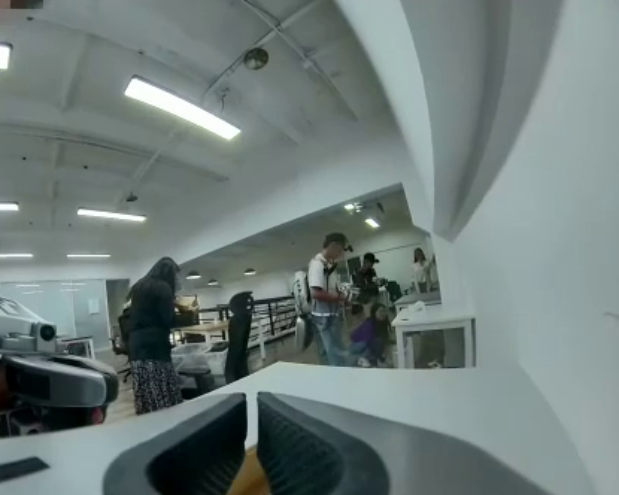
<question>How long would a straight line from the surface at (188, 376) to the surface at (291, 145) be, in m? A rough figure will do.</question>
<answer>3.51 meters</answer>
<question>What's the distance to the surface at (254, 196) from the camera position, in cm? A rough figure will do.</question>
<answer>389 centimeters</answer>
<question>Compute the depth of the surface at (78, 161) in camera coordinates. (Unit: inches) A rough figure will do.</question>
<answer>96 inches</answer>
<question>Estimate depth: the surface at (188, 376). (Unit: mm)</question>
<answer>1313 millimeters</answer>
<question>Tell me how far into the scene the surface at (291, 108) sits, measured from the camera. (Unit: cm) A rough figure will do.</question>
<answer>279 centimeters</answer>
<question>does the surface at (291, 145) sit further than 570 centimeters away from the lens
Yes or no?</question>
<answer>No</answer>
